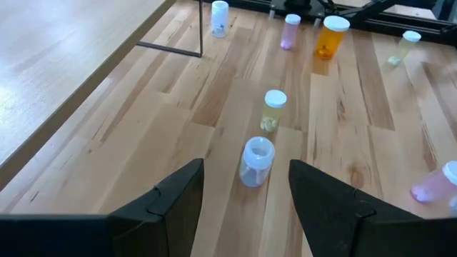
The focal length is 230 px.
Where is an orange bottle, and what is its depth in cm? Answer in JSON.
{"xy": [337, 24], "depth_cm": 41.3}
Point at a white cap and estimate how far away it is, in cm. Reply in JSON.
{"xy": [275, 96], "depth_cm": 29.3}
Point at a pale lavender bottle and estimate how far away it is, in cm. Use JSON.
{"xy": [293, 18], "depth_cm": 42.9}
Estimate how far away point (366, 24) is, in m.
0.53
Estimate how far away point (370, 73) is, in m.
0.44
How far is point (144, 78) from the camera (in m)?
0.39
